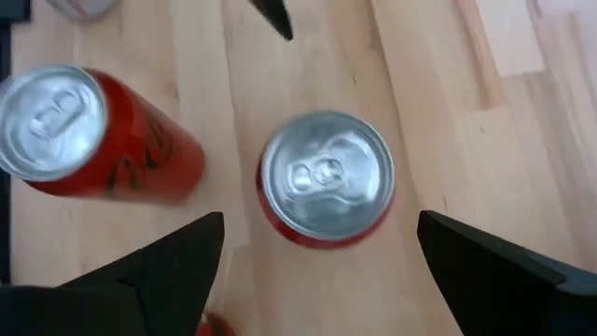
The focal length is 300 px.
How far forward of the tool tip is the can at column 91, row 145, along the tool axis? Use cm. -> 2.9 centimeters
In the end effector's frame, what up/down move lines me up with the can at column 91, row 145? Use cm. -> up 2.0 centimeters
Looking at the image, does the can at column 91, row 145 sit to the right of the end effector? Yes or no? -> no
